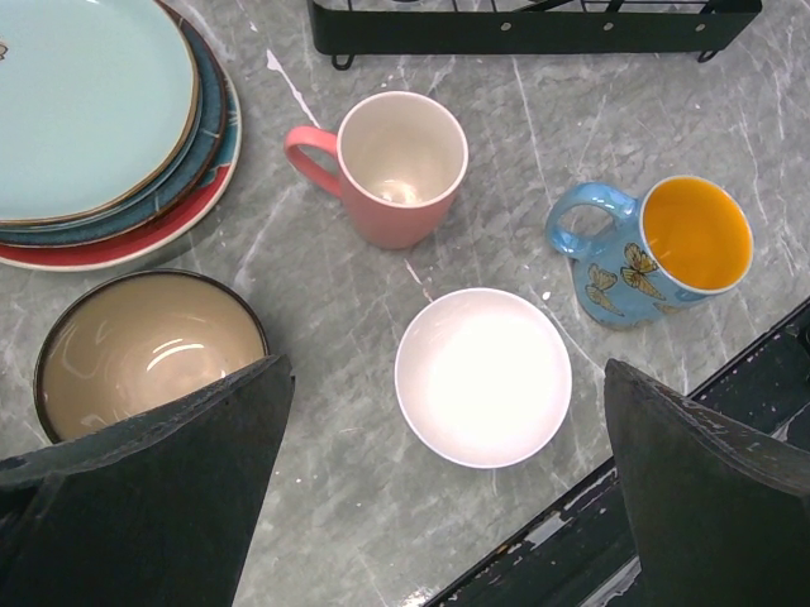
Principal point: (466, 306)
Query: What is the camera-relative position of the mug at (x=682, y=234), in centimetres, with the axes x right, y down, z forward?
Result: 16.1, -5.4, 40.7
